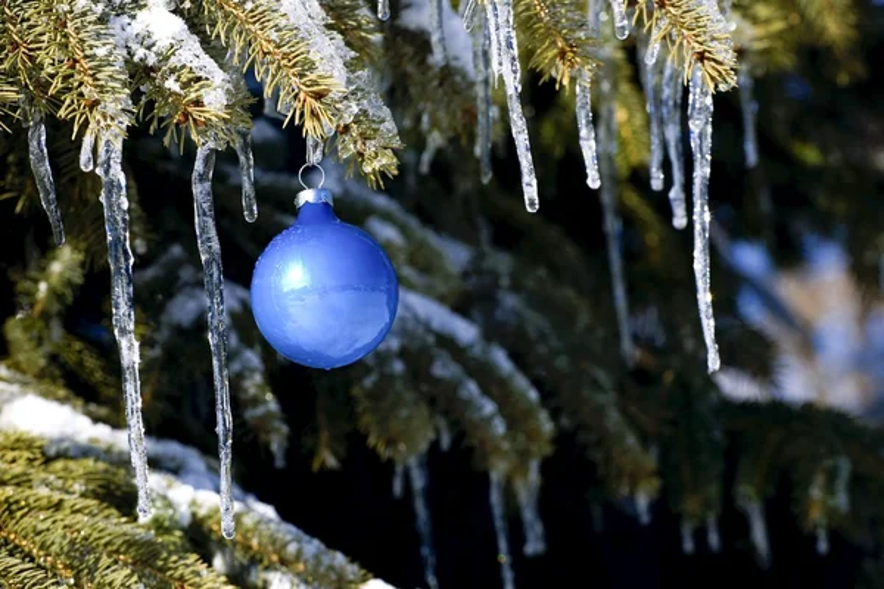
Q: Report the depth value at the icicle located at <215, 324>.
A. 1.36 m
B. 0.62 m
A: B. 0.62 m
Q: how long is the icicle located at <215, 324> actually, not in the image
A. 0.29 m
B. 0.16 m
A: B. 0.16 m
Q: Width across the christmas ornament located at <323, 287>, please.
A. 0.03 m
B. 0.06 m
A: B. 0.06 m
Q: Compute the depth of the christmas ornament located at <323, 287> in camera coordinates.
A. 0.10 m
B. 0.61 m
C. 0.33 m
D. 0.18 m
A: B. 0.61 m
